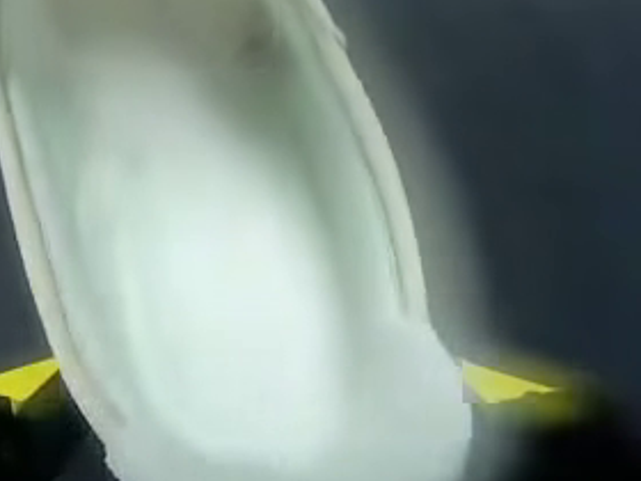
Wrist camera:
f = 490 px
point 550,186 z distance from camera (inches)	7.7
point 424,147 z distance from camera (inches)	7.5
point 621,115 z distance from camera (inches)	8.6
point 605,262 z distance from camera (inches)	7.6
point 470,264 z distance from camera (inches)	7.1
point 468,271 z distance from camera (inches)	7.1
